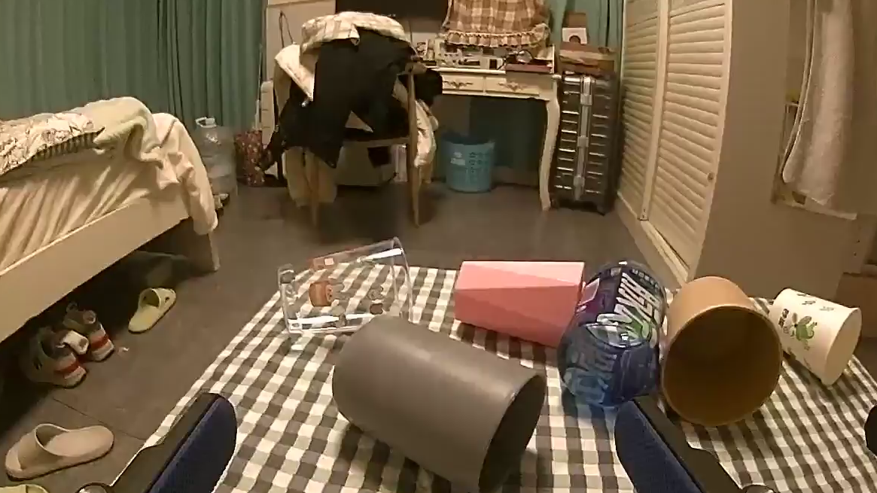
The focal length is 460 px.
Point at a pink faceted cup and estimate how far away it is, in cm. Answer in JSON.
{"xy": [516, 296], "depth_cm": 33.6}
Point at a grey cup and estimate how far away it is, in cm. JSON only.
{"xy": [436, 403], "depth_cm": 20.9}
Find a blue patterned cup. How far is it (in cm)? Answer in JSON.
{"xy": [614, 339], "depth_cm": 26.0}
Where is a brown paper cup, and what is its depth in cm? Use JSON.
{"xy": [720, 354], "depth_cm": 29.9}
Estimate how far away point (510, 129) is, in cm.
252.4
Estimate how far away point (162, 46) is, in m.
2.816
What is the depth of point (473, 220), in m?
2.176
